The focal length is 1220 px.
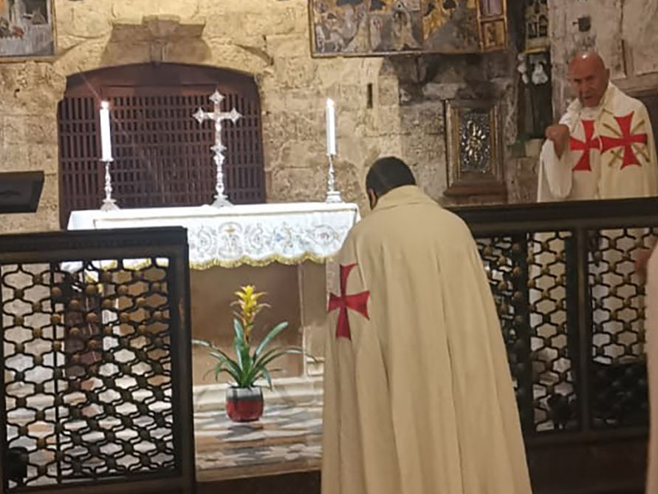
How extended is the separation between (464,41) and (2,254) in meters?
6.06

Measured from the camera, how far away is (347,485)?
4.03 m

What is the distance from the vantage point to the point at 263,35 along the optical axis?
34.0 ft

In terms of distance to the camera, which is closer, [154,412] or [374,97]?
[154,412]

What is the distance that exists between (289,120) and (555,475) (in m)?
5.77

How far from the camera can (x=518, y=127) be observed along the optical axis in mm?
9985

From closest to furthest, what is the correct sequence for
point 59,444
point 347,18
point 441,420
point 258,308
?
point 441,420 → point 59,444 → point 258,308 → point 347,18

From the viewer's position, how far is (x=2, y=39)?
9.19 meters

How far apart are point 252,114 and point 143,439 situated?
599 centimetres

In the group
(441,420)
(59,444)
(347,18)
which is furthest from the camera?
(347,18)

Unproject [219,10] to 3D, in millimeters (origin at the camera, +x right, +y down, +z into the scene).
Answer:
(-910, -1965, 10275)

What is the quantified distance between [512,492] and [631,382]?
1.67m

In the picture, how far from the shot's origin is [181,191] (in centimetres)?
1055

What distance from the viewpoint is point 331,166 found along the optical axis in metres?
8.81

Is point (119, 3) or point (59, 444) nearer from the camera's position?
point (59, 444)

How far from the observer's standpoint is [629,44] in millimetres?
7489

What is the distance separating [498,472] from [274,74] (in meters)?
6.88

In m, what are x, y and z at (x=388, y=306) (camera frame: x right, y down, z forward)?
(0.19, 0.20, 4.00)

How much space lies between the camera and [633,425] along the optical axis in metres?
5.39

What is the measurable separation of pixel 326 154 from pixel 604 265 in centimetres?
462

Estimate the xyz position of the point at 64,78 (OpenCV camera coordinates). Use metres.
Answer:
(-2.14, -1.36, 9.99)

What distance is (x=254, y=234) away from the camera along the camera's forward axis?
7.76 metres

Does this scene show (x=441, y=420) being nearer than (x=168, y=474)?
Yes
